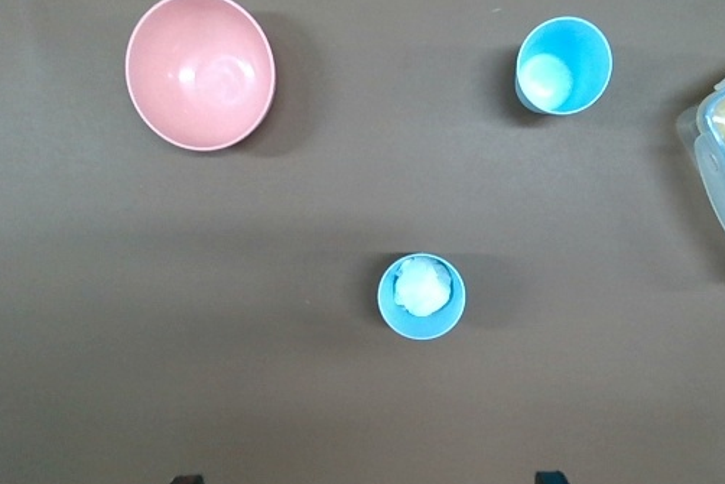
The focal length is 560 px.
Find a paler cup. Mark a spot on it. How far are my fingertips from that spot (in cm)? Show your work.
Where the fingertips would meet: pixel (372, 480), depth ≈ 16.4 cm
Paler cup: pixel (420, 296), depth ≈ 55.4 cm
Forward = object depth - fingertip depth = 55.4 - 16.4 = 39.0 cm
Right of the fingertips ≈ 2.3 cm
Down from the fingertips ≈ -4.0 cm
Total distance = √(forward² + right² + down²) = √(39.0² + 2.3² + (-4.0)²) = 39.3 cm
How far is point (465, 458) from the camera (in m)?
0.597
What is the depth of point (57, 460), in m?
0.619
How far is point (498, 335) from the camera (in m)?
0.573
